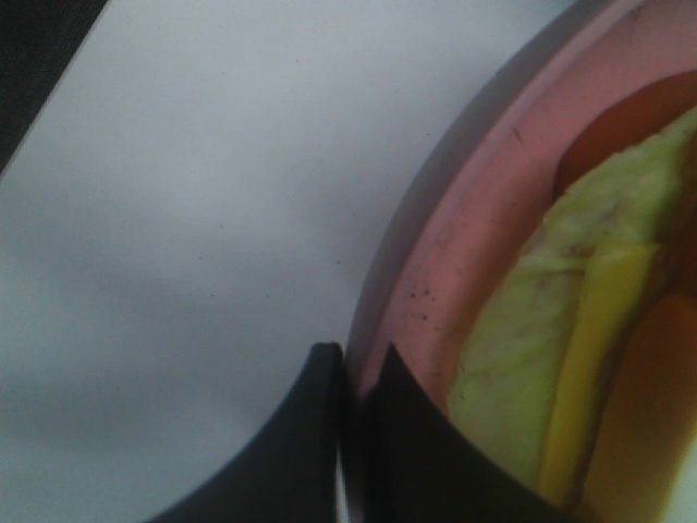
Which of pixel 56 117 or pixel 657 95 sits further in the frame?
pixel 56 117

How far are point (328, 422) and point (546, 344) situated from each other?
55 millimetres

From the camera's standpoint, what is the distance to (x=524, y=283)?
11.5 centimetres

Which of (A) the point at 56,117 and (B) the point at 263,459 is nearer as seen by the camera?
(B) the point at 263,459

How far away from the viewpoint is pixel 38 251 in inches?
7.62

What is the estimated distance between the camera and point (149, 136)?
0.19 metres

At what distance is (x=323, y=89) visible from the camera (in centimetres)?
21.1

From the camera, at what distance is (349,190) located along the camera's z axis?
22.7cm

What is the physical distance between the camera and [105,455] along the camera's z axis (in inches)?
8.91

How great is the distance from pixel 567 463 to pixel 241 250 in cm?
14.1

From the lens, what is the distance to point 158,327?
21.7 centimetres

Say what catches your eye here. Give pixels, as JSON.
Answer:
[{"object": "filling", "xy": [589, 326]}]

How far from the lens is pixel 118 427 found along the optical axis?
22.4cm

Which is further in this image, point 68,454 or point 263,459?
point 68,454

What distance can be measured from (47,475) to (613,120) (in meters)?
0.24

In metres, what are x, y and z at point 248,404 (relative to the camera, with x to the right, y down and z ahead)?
(-0.044, 0.073, 0.244)

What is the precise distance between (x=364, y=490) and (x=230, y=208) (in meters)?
0.14

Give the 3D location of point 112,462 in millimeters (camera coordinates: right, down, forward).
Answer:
(-98, 93, 229)
